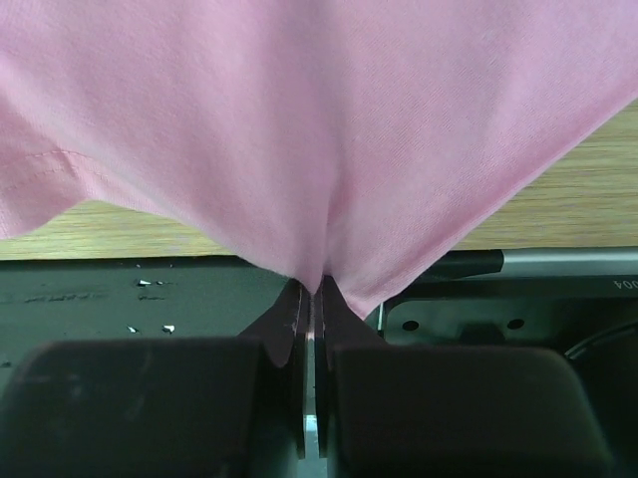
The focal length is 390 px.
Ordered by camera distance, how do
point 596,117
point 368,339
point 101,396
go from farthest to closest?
point 596,117
point 368,339
point 101,396

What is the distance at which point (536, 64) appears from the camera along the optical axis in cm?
9.9

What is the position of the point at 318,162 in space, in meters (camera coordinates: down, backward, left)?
(-0.022, -0.116, 0.001)

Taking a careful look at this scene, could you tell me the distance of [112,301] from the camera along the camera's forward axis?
160 mm

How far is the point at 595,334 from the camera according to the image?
14.1cm

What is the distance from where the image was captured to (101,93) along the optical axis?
0.343 ft

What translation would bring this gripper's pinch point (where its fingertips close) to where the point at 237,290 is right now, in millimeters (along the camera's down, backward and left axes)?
(2, -4, 30)

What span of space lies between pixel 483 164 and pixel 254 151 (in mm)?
67

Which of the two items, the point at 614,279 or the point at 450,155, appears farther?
the point at 614,279

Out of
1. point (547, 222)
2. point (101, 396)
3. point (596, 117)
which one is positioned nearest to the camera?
point (101, 396)

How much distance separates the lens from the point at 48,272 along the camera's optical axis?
0.497ft

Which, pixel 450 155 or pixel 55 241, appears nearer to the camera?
pixel 450 155

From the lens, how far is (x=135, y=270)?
5.87 inches

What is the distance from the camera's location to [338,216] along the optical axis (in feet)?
0.41

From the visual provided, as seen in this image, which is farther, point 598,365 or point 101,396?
point 598,365

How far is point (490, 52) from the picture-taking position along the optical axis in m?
0.10

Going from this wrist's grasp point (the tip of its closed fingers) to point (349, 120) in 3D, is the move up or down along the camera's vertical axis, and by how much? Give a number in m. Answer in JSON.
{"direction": "up", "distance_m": 0.051}

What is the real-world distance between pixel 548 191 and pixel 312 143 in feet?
0.25

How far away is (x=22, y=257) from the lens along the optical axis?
0.15 meters

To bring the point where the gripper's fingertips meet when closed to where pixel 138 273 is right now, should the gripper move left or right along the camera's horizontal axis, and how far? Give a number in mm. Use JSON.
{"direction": "left", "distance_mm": 68}

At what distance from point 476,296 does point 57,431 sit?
0.14m

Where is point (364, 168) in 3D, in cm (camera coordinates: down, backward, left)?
(-2.1, -11.7, -1.3)

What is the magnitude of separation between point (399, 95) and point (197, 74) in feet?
0.18

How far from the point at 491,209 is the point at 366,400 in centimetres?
10.8

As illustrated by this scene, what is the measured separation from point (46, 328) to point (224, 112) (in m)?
0.14

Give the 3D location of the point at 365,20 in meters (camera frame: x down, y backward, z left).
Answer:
(-0.053, -0.094, -0.011)

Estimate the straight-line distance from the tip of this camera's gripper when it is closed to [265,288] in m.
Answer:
0.02
